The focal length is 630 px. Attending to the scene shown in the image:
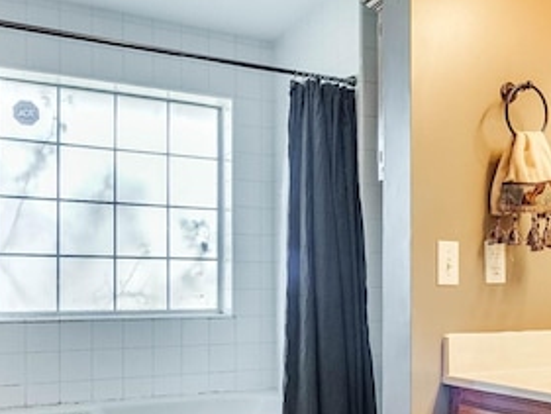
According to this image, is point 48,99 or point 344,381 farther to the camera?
point 48,99

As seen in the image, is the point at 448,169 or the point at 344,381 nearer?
the point at 448,169

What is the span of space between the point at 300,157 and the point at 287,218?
291 millimetres

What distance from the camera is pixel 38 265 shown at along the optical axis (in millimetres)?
3434

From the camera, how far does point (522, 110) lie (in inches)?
71.2

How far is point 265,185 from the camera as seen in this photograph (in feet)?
12.8

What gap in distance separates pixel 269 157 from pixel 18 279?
154 centimetres

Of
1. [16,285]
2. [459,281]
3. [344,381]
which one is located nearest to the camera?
[459,281]

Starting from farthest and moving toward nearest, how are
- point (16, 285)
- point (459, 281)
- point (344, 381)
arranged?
point (16, 285), point (344, 381), point (459, 281)

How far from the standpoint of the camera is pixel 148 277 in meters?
3.65

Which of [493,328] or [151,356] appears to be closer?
[493,328]

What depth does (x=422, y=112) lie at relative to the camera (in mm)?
1660

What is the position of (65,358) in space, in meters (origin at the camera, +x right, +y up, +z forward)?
(-1.08, -0.80, 3.34)

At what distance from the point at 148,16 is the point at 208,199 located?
1027 millimetres

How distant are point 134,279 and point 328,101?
4.86 feet

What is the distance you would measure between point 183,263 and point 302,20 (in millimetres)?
1512

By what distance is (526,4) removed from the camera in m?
1.86

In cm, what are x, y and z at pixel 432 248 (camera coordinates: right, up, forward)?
(41, -11, 162)

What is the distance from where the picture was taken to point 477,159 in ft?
5.63

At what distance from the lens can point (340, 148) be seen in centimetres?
302

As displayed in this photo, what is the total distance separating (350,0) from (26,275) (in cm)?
215

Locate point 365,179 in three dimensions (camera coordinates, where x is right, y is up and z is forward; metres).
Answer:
(0.43, 0.12, 3.02)

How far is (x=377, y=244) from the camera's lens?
9.86 feet
